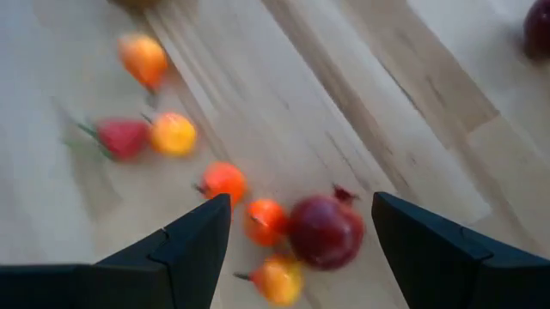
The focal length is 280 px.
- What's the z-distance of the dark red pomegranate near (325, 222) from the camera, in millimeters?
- 160 mm
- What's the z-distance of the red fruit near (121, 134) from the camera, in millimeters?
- 202 mm
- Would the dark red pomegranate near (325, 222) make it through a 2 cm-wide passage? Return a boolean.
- false
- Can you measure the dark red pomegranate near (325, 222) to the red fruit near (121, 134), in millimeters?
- 158 mm
